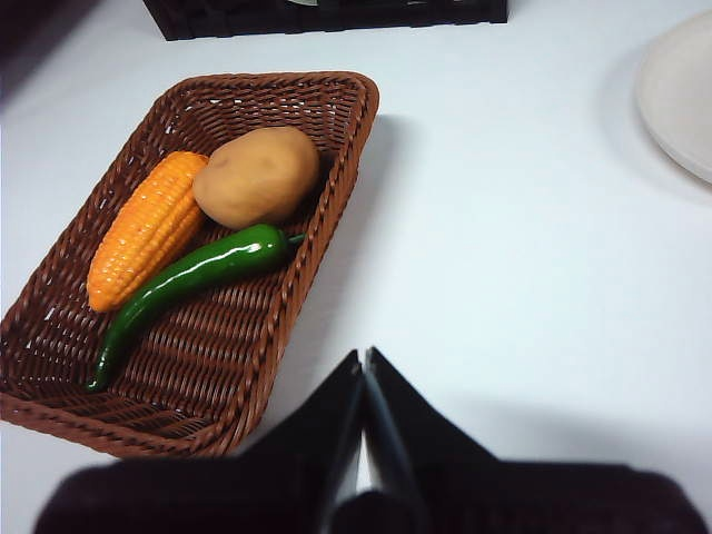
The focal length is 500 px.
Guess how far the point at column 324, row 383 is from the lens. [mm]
108 millimeters.
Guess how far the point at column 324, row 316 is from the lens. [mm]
338 millimeters.
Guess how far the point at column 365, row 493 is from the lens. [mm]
93 millimeters.
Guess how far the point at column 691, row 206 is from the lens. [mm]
322 millimeters.
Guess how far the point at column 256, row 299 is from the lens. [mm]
341 millimeters.
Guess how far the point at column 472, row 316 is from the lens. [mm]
315 millimeters.
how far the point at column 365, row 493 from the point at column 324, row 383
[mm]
~24 millimeters
